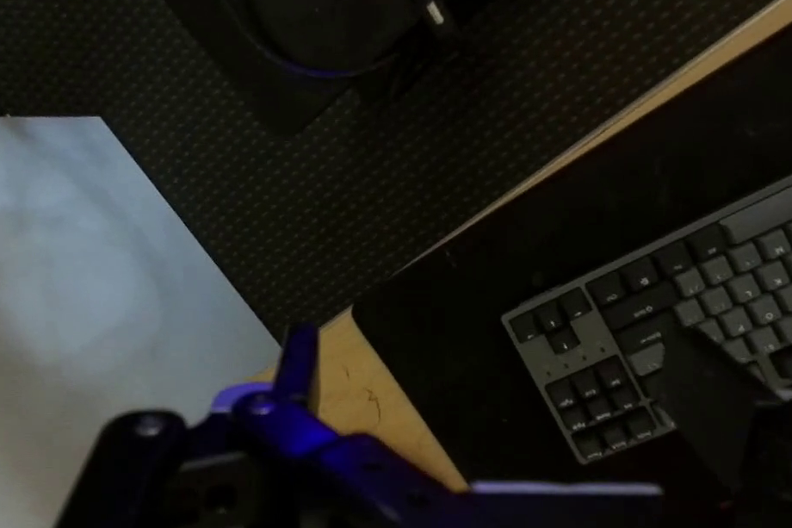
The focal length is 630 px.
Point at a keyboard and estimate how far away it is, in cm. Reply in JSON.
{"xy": [791, 274], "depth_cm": 42.6}
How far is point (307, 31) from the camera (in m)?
0.519
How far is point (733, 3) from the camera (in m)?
1.136
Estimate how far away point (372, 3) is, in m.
0.502
